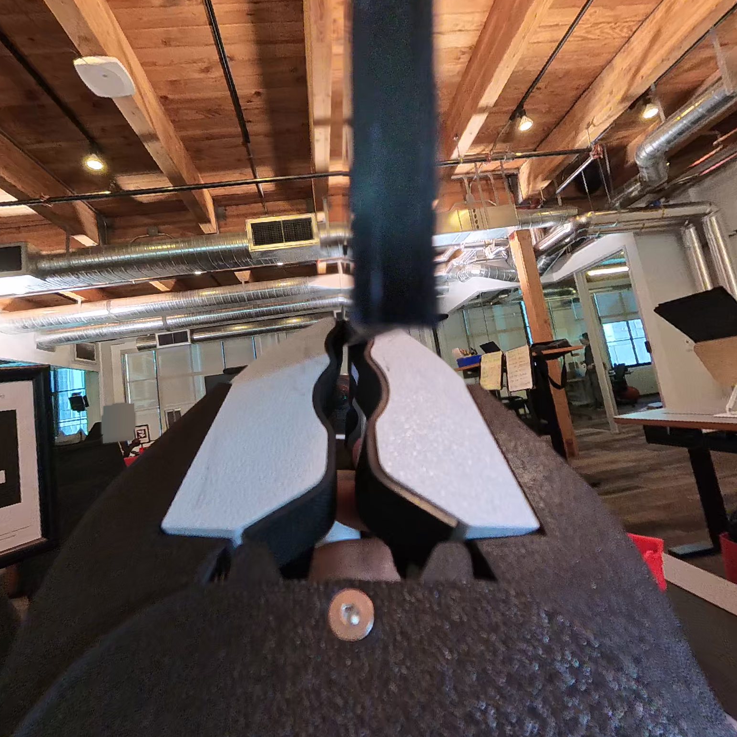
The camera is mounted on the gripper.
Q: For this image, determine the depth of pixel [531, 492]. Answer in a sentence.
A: It's 7 centimetres away.
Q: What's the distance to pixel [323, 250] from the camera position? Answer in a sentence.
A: It's 393 centimetres away.
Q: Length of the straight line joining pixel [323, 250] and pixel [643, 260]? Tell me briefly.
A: Approximately 386 centimetres.
